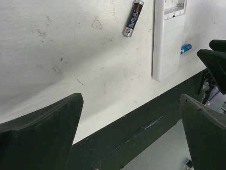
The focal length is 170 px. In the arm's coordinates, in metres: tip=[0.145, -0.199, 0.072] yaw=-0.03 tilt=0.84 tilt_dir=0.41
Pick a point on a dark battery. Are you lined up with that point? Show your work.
Dark battery: at (133, 12)
Going straight down, the gripper lands at: (90, 70)
Error right in the image ~ 0.058 m
Error up in the image ~ 0.054 m
Image right, in the arm's axes = (cos(yaw), sin(yaw)) = (cos(-0.03), sin(-0.03)) = (1.000, -0.030)
Image up, in the arm's axes = (-sin(yaw), cos(yaw)) = (0.030, 1.000)
Move = error right * image right + error up * image up = 0.058 * (1.000, -0.030) + 0.054 * (0.030, 1.000) = (0.060, 0.052) m
Target = tip + move = (0.145, -0.199) + (0.060, 0.052) = (0.205, -0.147) m
Distance to move = sqrt(0.060**2 + 0.052**2) = 0.079 m
Lined up (within 0.02 m)? 0.079 >= 0.02, so no
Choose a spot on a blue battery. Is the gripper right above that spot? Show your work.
Blue battery: at (186, 49)
Going straight down, the gripper lands at: (90, 70)
Error right in the image ~ 0.188 m
Error up in the image ~ -0.027 m (as if seen from straight overhead; perspective puts the point's pixel above the landing spot)
Image right, in the arm's axes = (cos(yaw), sin(yaw)) = (cos(-0.03), sin(-0.03)) = (1.000, -0.030)
Image up, in the arm's axes = (-sin(yaw), cos(yaw)) = (0.030, 1.000)
Move = error right * image right + error up * image up = 0.188 * (1.000, -0.030) + (-0.027) * (0.030, 1.000) = (0.187, -0.033) m
Target = tip + move = (0.145, -0.199) + (0.187, -0.033) = (0.332, -0.232) m
Distance to move = sqrt(0.187**2 + (-0.033)**2) = 0.190 m
Lined up (within 0.02 m)? 0.190 >= 0.02, so no
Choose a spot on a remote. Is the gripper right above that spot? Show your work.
Remote: at (168, 35)
Going straight down, the gripper lands at: (90, 70)
Error right in the image ~ 0.114 m
Error up in the image ~ 0.017 m
Image right, in the arm's axes = (cos(yaw), sin(yaw)) = (cos(-0.03), sin(-0.03)) = (1.000, -0.030)
Image up, in the arm's axes = (-sin(yaw), cos(yaw)) = (0.030, 1.000)
Move = error right * image right + error up * image up = 0.114 * (1.000, -0.030) + 0.017 * (0.030, 1.000) = (0.115, 0.014) m
Target = tip + move = (0.145, -0.199) + (0.115, 0.014) = (0.260, -0.185) m
Distance to move = sqrt(0.115**2 + 0.014**2) = 0.116 m
Lined up (within 0.02 m)? 0.116 >= 0.02, so no
